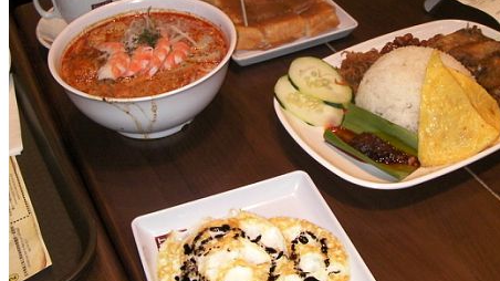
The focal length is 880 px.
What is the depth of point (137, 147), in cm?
94.5
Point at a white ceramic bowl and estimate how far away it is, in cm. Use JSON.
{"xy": [146, 106], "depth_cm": 88.0}
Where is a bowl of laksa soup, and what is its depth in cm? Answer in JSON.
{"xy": [144, 62], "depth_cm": 93.1}
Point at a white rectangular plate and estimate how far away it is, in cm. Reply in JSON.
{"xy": [423, 173], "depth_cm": 88.6}
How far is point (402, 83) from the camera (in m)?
0.957
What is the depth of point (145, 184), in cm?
90.5
